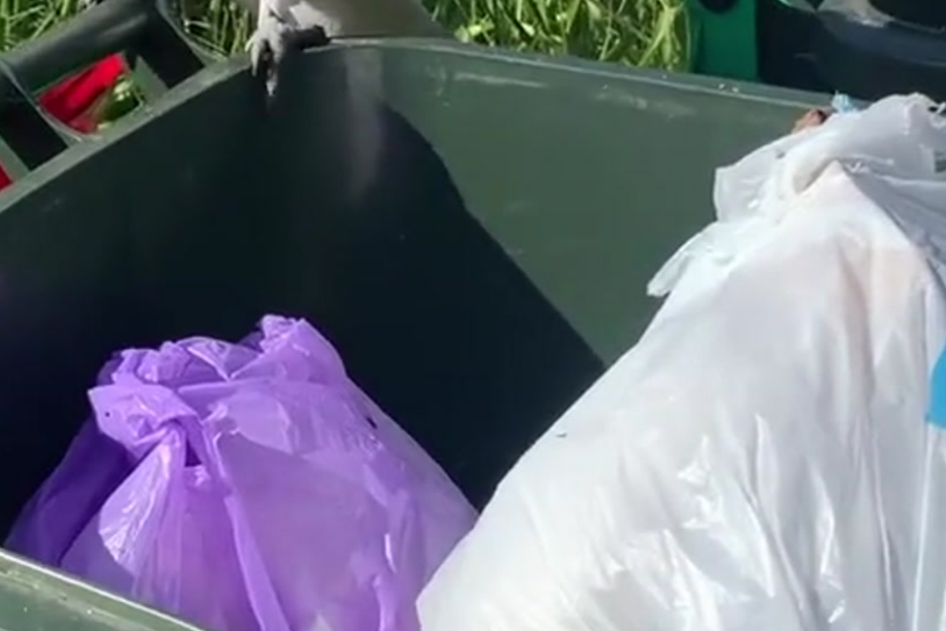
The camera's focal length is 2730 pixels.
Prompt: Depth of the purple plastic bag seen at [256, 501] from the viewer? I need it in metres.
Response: 1.39 metres

